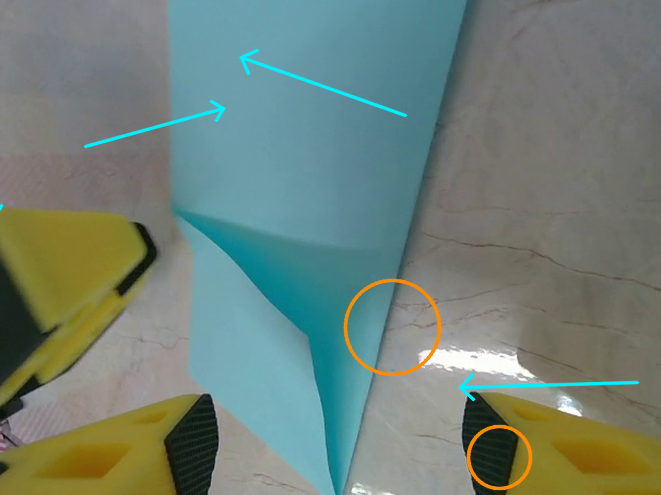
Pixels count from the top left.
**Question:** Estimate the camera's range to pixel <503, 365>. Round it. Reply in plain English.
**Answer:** The range from the camera to pixel <503, 365> is 0.11 m.

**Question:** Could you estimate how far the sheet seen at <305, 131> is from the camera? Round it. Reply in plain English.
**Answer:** The sheet seen at <305, 131> has a depth from the camera of 0.13 m.

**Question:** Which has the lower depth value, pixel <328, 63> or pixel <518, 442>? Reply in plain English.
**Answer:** Of pixel <328, 63> and pixel <518, 442>, the shallower in depth is pixel <518, 442>.

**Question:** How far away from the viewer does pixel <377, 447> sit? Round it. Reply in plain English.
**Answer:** From the viewpoint of this photo, pixel <377, 447> is 0.14 m away.

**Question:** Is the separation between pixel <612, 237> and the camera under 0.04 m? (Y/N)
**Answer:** N.

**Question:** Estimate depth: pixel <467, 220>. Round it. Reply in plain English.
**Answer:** In camera coordinates, pixel <467, 220> has a depth of 0.10 m.

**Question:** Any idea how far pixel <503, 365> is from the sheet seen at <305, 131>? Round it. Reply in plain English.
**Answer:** The real-world distance between pixel <503, 365> and the sheet seen at <305, 131> is approximately 0.09 m.

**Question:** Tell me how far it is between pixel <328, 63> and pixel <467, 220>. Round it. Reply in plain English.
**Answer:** The distance from pixel <328, 63> to pixel <467, 220> is 0.06 m.

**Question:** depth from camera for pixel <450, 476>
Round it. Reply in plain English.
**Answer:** Measured from the camera, pixel <450, 476> is 0.12 m away.

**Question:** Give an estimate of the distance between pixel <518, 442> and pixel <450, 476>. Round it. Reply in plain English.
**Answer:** Measured point to point, pixel <518, 442> and pixel <450, 476> are 0.07 m apart.

